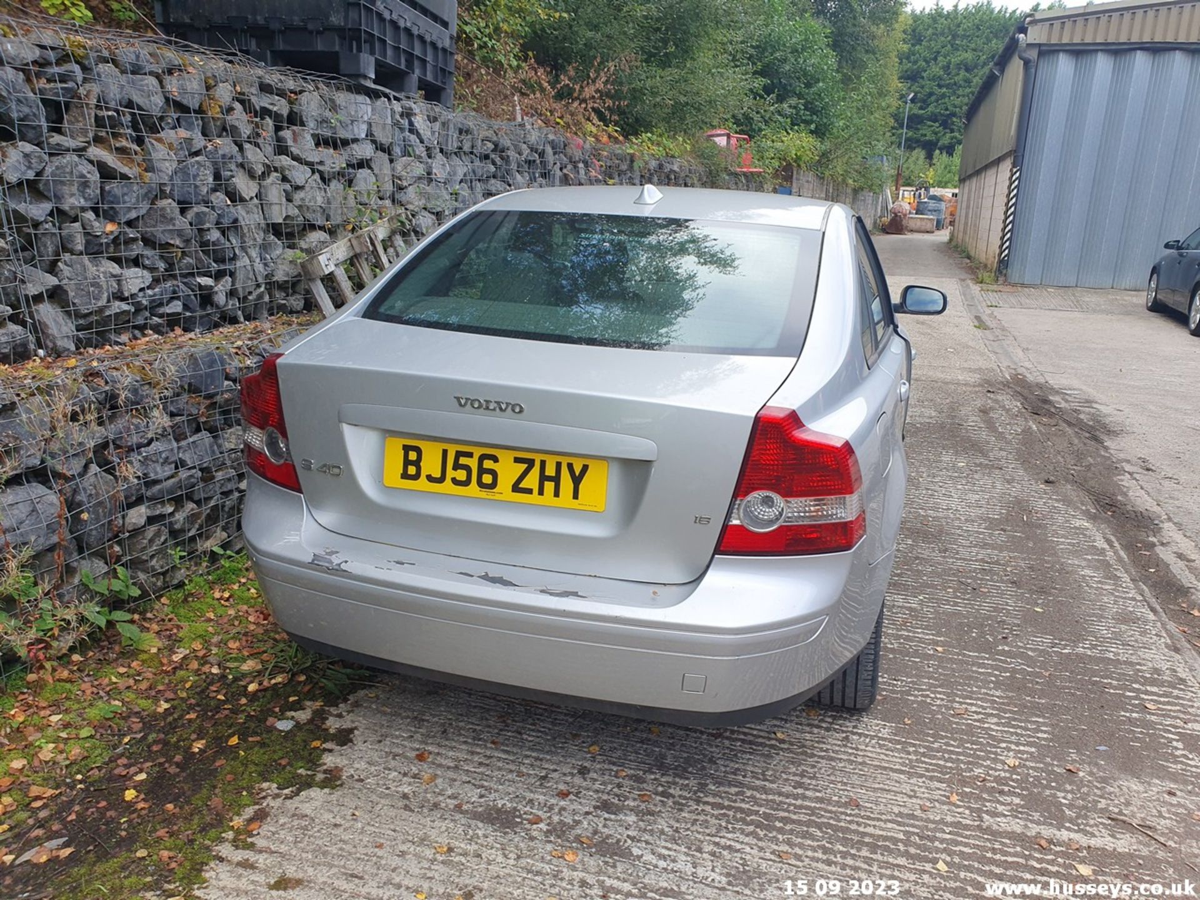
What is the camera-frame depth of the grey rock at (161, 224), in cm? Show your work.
Edge pixels: (137, 226), (190, 226)
True size across the line of sight: about 23.6 cm
Size in the image = 190 - 137 = 53 px
Focal length: about 920 px
Depth = focal length * true size / size in the image = 920 * 23.6 / 53 = 409.7 cm
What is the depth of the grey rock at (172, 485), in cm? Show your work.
Edge pixels: (148, 500), (200, 471)
True size across the line of sight: about 22.7 cm
Size in the image = sqrt((200 - 148)^2 + (500 - 471)^2) = 60 px
Depth = focal length * true size / size in the image = 920 * 22.7 / 60 = 348.1 cm
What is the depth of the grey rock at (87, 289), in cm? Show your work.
Edge pixels: (54, 272), (121, 272)
True size across the line of sight: about 26.9 cm
Size in the image = 121 - 54 = 67 px
Depth = focal length * true size / size in the image = 920 * 26.9 / 67 = 369.4 cm
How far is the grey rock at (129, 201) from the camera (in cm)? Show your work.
Edge pixels: (101, 192), (157, 192)
True size across the line of sight: about 23.6 cm
Size in the image = 157 - 101 = 56 px
Depth = focal length * true size / size in the image = 920 * 23.6 / 56 = 387.7 cm
